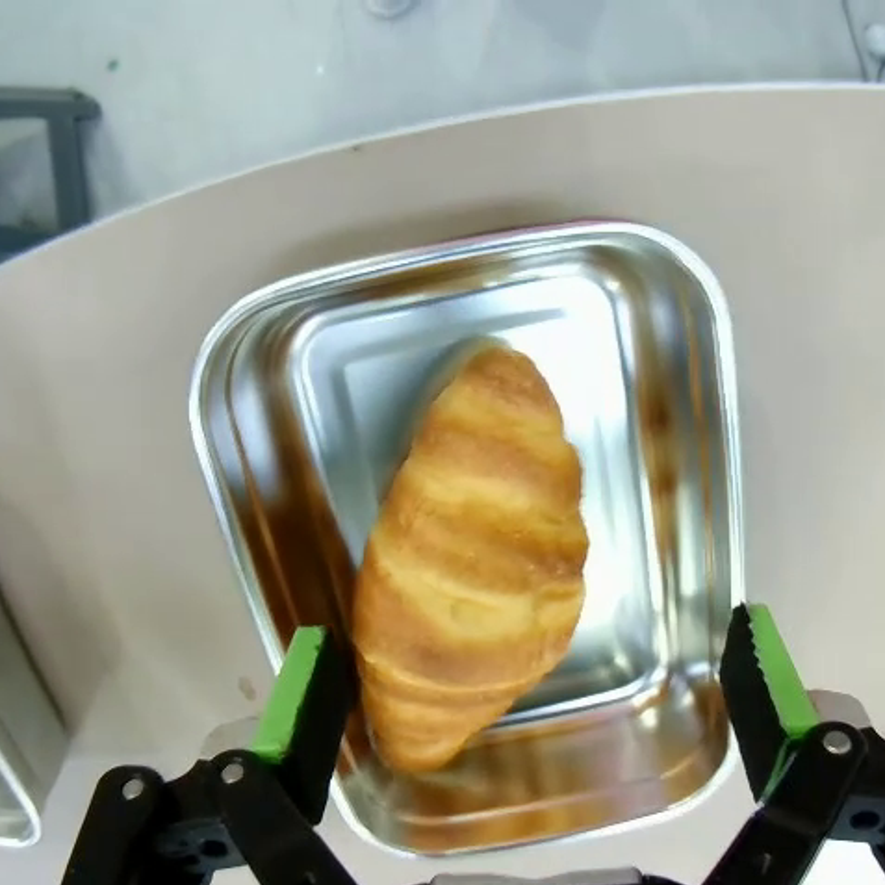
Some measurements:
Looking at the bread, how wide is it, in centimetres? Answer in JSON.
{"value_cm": 6}

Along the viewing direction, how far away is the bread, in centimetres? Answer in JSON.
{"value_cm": 18}

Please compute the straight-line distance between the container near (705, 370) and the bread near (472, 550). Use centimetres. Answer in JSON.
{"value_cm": 8}

